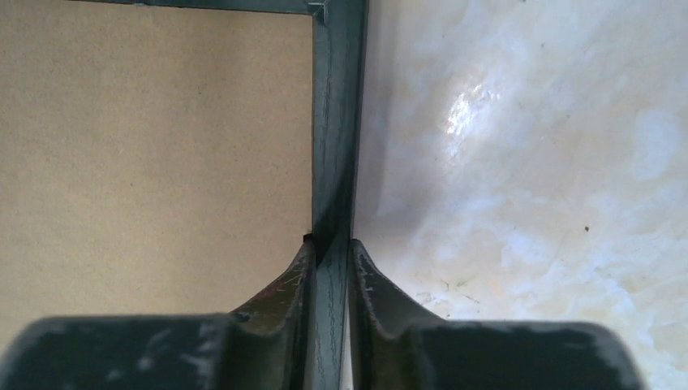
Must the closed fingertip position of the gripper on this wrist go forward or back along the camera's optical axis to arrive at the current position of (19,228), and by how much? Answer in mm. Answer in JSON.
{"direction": "forward", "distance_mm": 25}

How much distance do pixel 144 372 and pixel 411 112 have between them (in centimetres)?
11.5

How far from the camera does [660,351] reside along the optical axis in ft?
0.532

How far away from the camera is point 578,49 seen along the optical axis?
0.110m

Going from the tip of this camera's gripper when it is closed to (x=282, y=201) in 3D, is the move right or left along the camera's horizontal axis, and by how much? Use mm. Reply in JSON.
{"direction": "left", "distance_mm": 22}

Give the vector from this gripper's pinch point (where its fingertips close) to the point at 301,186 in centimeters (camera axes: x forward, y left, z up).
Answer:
(-0.7, 1.3, 2.5)

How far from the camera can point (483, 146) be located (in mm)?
129

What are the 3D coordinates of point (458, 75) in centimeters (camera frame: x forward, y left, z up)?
(11.9, -3.9, 4.1)

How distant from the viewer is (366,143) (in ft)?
0.443

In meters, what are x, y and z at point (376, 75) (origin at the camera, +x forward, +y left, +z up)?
(0.122, -0.011, 0.042)

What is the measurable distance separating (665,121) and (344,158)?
0.359 feet

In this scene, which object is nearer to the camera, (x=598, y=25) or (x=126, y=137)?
(x=598, y=25)

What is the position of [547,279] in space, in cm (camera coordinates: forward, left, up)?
(15.2, -8.9, -3.6)

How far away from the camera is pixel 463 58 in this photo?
0.116 metres

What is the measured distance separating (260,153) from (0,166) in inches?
4.88

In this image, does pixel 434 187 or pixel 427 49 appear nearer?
pixel 427 49

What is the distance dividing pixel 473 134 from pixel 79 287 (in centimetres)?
21.5

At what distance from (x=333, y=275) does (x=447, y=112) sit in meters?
0.082

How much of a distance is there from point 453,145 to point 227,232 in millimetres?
102

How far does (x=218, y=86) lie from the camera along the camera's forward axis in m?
0.125

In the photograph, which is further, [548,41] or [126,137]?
[126,137]

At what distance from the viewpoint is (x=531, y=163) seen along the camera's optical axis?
0.129m

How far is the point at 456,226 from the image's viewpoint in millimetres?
146

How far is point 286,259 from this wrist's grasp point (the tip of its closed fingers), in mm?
26

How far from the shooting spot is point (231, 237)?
15.8 centimetres
